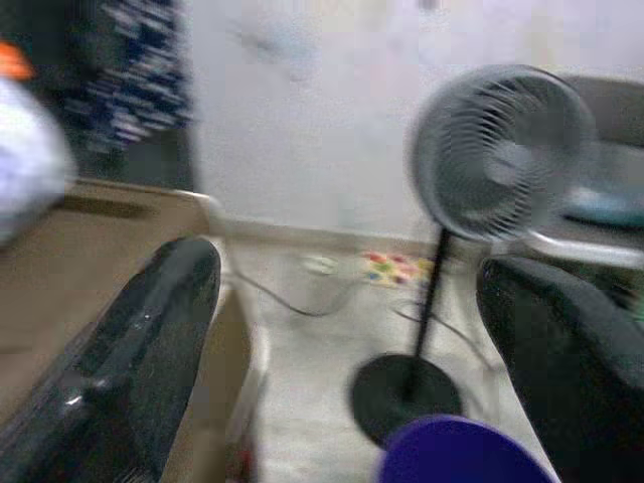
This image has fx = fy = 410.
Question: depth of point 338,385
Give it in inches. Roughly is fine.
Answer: 40

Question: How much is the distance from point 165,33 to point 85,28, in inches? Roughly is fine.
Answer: 11

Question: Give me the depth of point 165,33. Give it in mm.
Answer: 1024

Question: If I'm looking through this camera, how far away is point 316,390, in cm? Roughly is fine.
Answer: 101

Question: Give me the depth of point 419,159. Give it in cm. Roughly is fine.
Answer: 59

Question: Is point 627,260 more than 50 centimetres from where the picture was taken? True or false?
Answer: true

